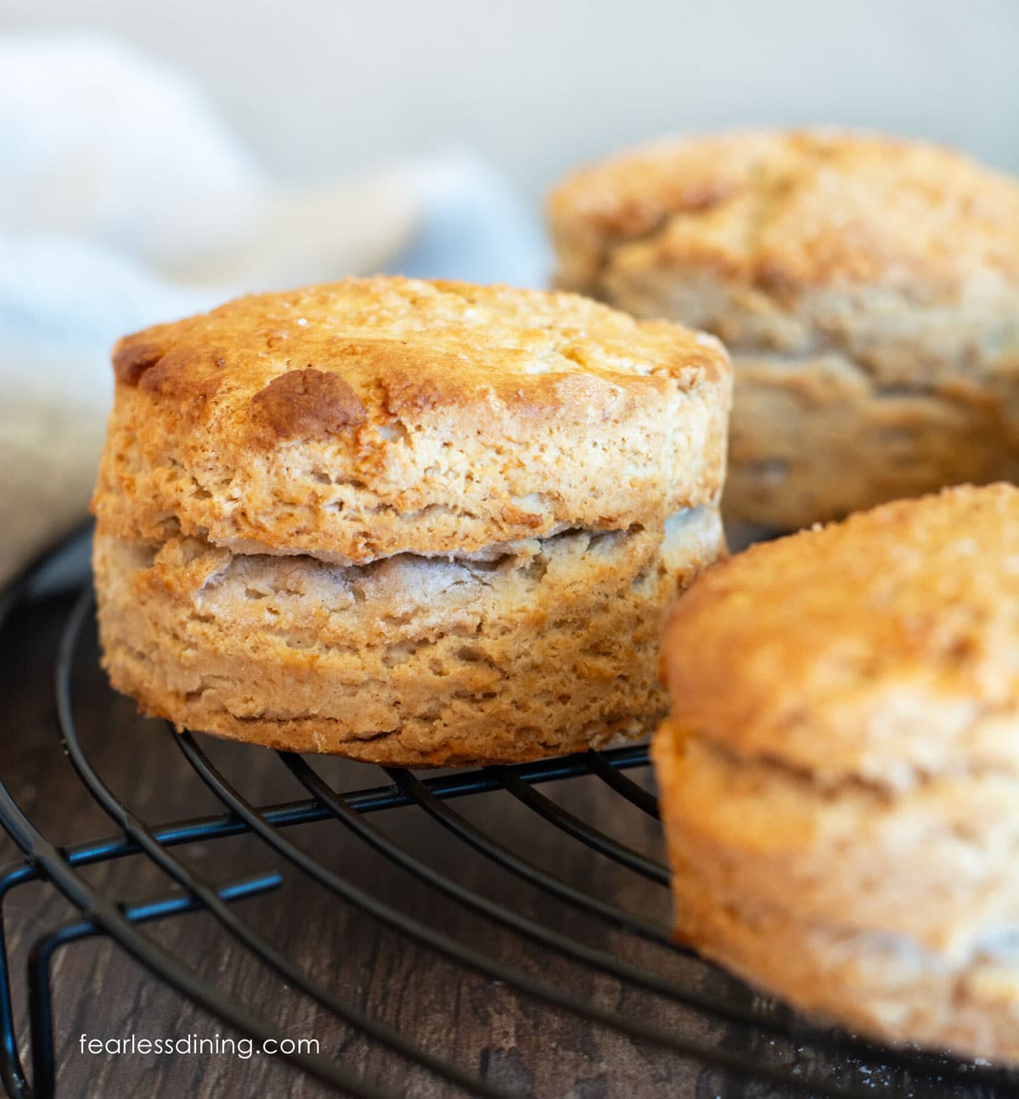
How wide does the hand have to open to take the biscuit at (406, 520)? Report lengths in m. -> About 0.065 m.
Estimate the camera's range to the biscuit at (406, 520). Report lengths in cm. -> About 18.7 cm.
